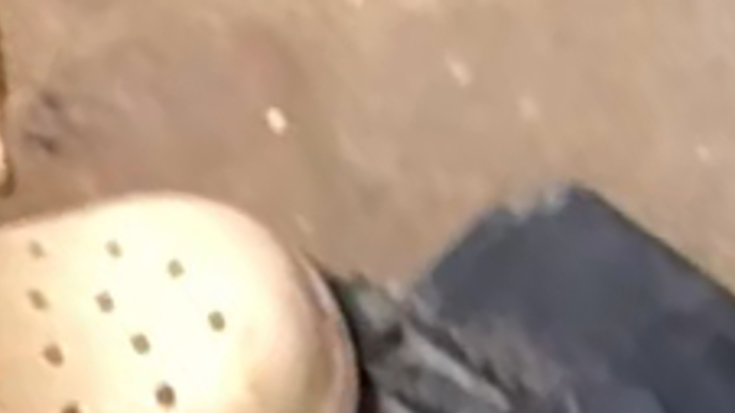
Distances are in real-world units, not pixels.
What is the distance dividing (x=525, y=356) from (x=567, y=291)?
2.3cm

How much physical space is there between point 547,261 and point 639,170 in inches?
2.40

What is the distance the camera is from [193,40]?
653 millimetres

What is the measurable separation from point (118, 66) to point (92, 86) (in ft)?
0.04

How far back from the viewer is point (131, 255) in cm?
52.3

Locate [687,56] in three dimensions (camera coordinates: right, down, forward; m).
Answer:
(0.106, -0.050, 0.630)

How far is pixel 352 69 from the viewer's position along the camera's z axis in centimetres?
64.5

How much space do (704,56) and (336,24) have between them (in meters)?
0.13

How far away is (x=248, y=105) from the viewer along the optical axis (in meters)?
0.63

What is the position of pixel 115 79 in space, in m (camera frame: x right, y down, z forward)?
(-0.083, -0.042, 0.645)

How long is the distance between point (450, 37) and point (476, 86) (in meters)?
0.02

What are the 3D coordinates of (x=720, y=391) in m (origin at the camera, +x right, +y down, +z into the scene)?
(0.099, 0.052, 0.530)

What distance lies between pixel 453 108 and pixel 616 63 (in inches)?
2.24

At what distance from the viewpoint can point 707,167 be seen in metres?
0.61

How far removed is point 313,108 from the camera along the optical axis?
2.080 ft

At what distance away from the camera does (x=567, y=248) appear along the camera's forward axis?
22.09 inches

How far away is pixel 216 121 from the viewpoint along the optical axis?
24.84 inches

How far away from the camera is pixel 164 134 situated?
2.069ft
